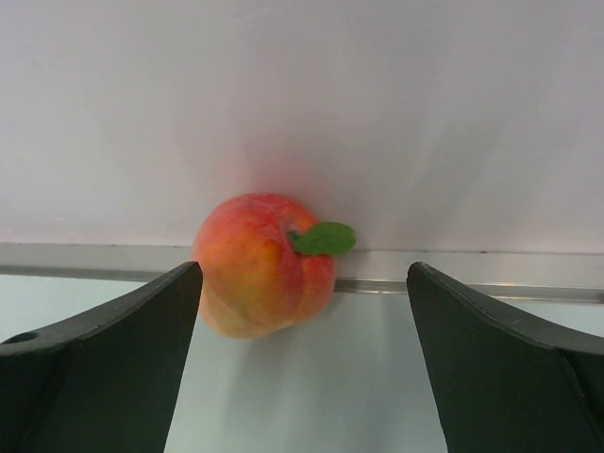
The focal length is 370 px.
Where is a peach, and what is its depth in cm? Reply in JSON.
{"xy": [262, 287], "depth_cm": 15.0}
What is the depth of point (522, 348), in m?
0.071
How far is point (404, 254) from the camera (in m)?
0.221
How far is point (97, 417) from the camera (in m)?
0.077
